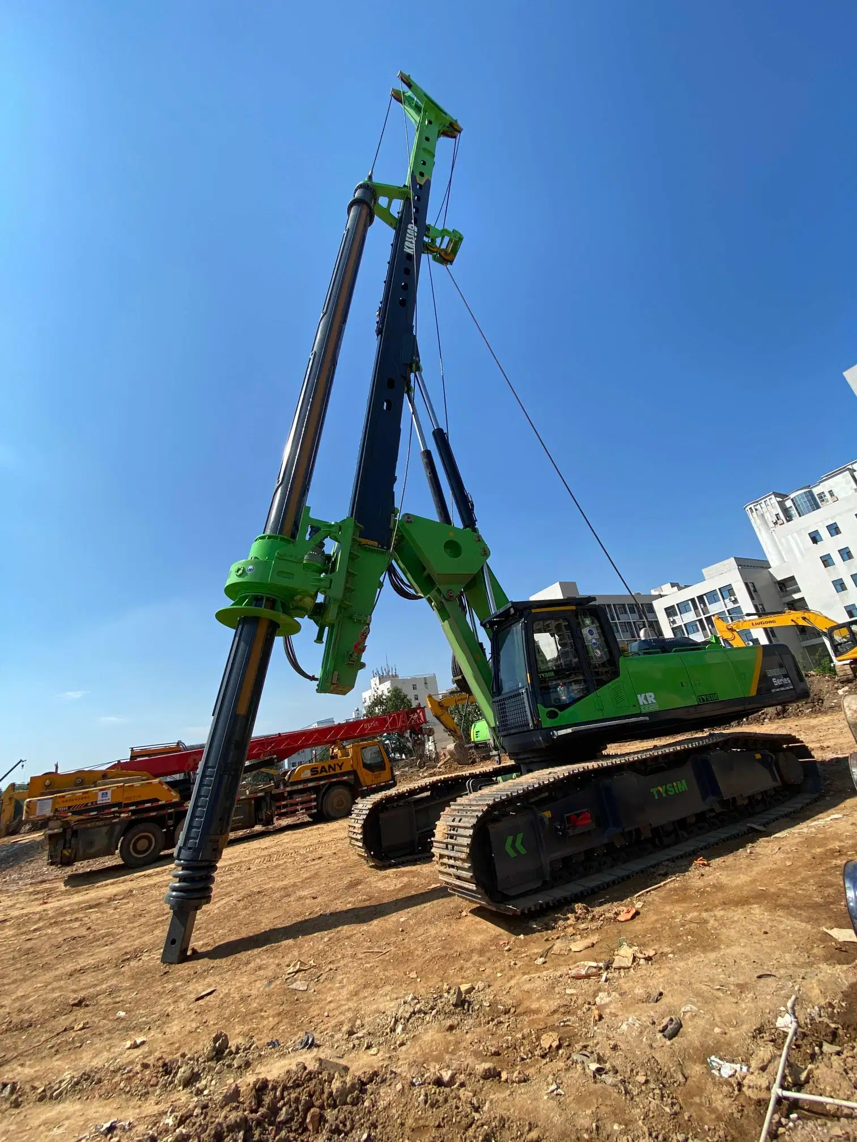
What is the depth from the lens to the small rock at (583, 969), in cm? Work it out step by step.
Edges: (567, 969), (603, 970)
Actual size across the view ≈ 24.0 cm
Apparent size = √((603 − 567)² + (970 − 969)²) = 36 px
Focal length ≈ 520 px
Distance = focal length × actual size ÷ apparent size = 520 × 24.0 ÷ 36 = 346.7 cm
